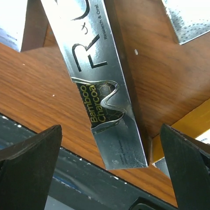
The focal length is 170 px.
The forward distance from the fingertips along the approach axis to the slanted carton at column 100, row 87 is 2.6 centimetres.
